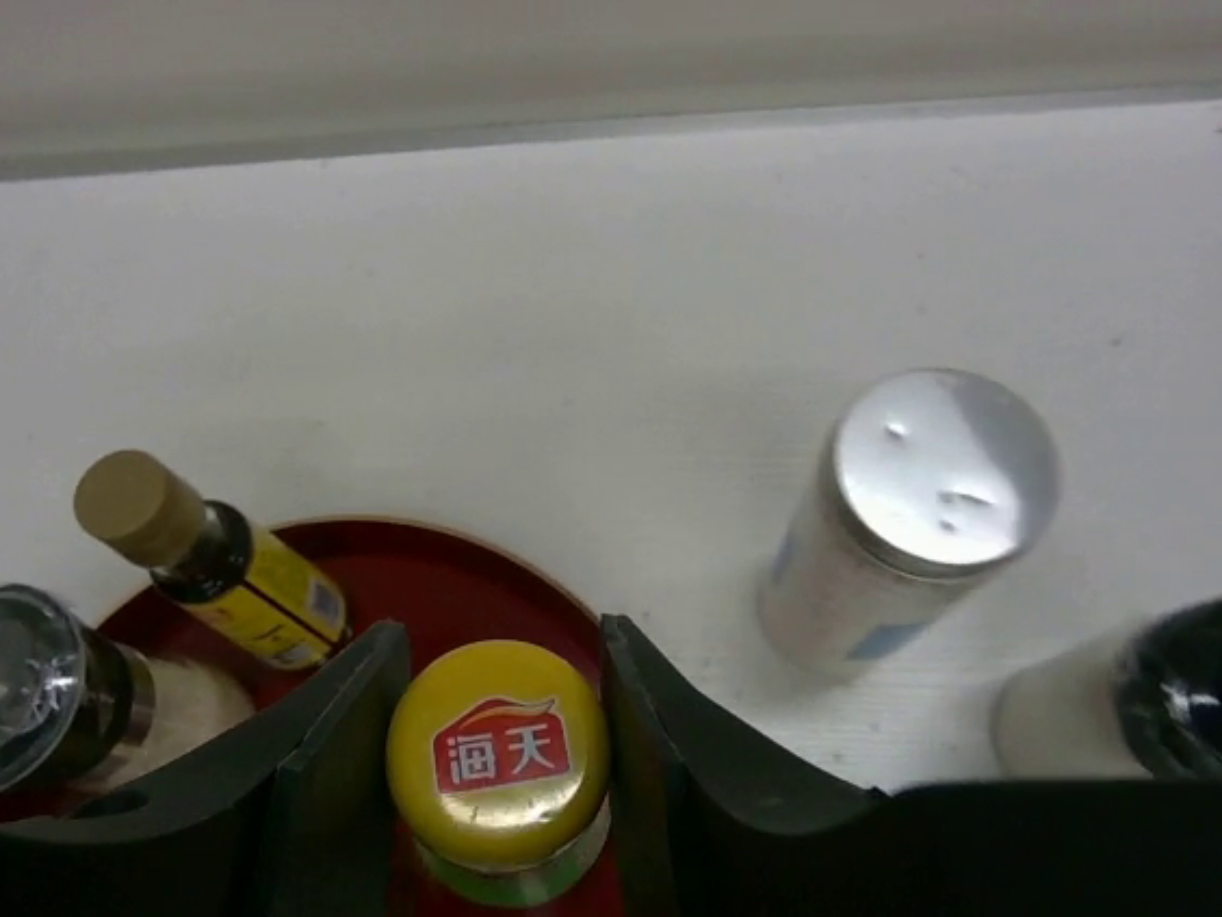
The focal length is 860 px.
Prompt: The silver-cap jar @ (934, 486) width?
A. 589 millimeters
B. 269 millimeters
C. 56 millimeters
D. 123 millimeters
Response: C.

Prompt: I need the width of the gold cap @ (135, 504).
A. 36 millimeters
B. 64 millimeters
C. 115 millimeters
D. 205 millimeters
Response: A.

Prompt: Looking at this photo, what's the depth of the gold cap @ (135, 504)?
A. 240 millimeters
B. 112 millimeters
Response: A.

